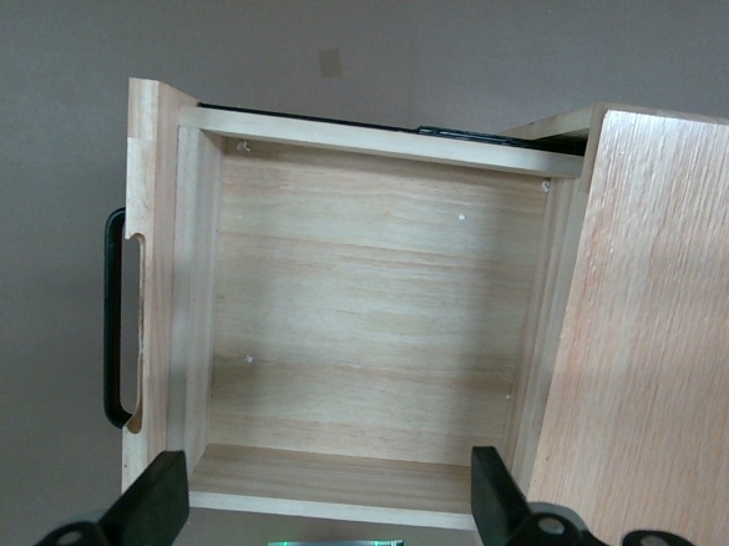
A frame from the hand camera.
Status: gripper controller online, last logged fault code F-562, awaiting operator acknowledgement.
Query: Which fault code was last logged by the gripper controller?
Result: The last logged fault code was F-562.
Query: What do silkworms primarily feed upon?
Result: Silkworms feed primarily upon mulberry leaves.
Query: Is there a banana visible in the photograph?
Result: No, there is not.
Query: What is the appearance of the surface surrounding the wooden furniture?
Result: The surrounding surface is a plain, greyish-brown colour.
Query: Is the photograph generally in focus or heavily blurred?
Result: Generally in focus
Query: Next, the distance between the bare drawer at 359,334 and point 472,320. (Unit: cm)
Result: That's roughly 9.6 centimeters.
